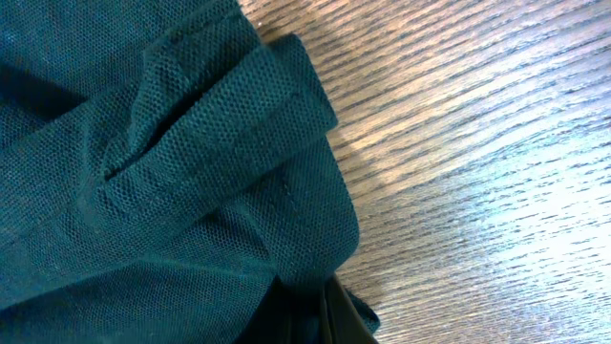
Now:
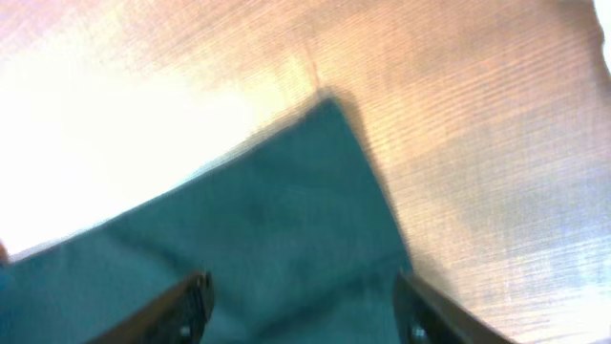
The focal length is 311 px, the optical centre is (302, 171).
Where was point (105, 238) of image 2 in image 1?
out of view
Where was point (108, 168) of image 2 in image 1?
out of view
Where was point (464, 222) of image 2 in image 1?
[500, 321]
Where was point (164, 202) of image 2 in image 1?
out of view
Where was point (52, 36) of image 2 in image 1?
out of view
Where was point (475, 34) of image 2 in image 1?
out of view
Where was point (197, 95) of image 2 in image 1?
out of view
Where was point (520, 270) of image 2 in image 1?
out of view
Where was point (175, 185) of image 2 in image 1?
out of view
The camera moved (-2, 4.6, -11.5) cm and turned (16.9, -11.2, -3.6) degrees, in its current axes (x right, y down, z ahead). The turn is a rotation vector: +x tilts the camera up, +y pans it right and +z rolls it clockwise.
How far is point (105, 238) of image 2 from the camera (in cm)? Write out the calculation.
Same point in image 1: out of view, so can't triangulate
Depth by eye ≈ 26.6 cm
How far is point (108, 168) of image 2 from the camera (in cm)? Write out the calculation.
Same point in image 1: out of view, so can't triangulate
Depth by eye ≈ 26.7 cm
